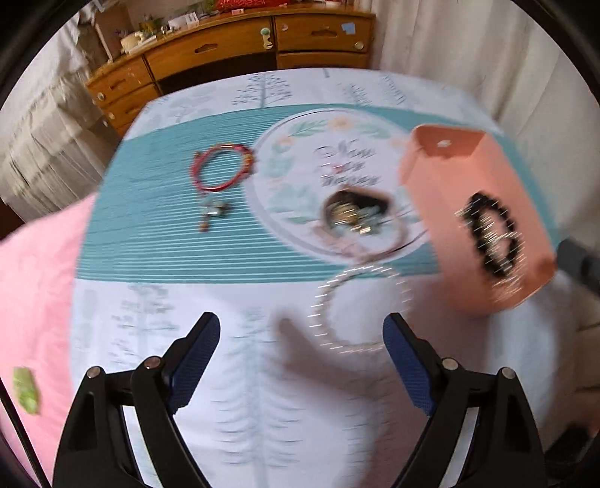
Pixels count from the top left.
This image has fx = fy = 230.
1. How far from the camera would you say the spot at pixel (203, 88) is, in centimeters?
29.5 centimeters
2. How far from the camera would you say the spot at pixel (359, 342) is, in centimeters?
15.0 centimeters
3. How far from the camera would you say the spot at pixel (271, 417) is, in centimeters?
13.3 centimeters
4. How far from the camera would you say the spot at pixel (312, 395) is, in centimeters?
13.8 centimeters
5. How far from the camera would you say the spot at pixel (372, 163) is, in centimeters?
20.9 centimeters
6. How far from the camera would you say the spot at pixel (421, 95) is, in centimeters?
26.9 centimeters
